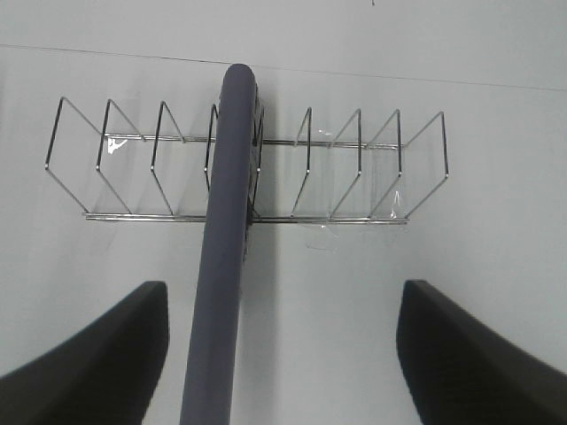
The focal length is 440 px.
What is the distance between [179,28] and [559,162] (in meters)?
0.419

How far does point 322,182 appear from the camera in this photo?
43.4 cm

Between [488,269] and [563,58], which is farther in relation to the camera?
[563,58]

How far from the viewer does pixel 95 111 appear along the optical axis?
1.412 feet

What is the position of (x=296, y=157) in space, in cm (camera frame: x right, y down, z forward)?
(1.2, -4.0, 43.9)

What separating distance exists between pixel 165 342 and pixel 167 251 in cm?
29.0

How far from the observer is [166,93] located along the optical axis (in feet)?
1.457

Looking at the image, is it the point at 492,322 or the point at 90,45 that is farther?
the point at 90,45

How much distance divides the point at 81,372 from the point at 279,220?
0.344m

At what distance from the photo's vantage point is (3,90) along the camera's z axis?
1.394 ft

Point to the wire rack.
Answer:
[372, 150]

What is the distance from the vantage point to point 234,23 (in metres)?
0.476

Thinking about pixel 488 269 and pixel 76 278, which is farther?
pixel 488 269

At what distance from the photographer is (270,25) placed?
480 millimetres

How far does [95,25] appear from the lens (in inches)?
18.01

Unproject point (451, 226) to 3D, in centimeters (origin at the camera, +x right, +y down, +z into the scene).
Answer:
(16.3, 2.8, 43.2)

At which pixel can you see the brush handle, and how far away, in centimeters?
[226,249], 28.5 centimeters

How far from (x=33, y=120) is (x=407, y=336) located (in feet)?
1.374

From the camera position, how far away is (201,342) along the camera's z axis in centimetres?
25.8
